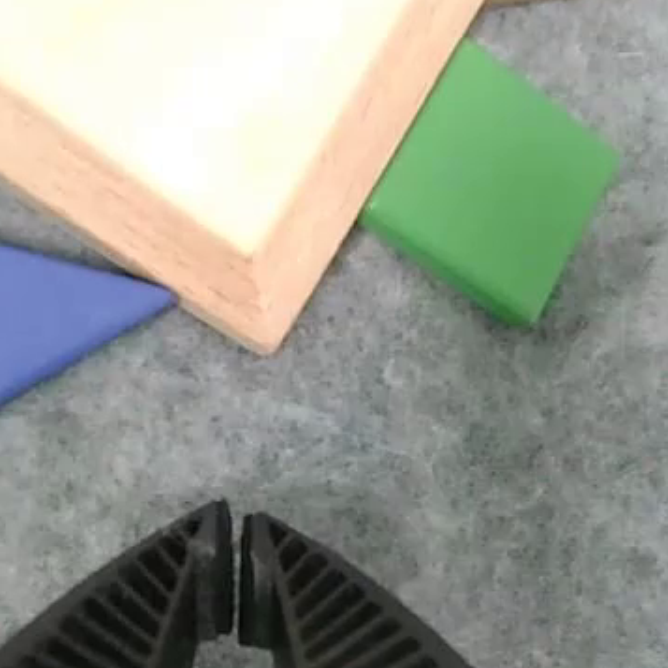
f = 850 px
Does the green square come before or after the image centre in a left-to-right scan?
Answer: after
Which side of centre would the green square appear on in a copy of this photo wrongly mirrored left-to-right once, left or right?
Answer: left
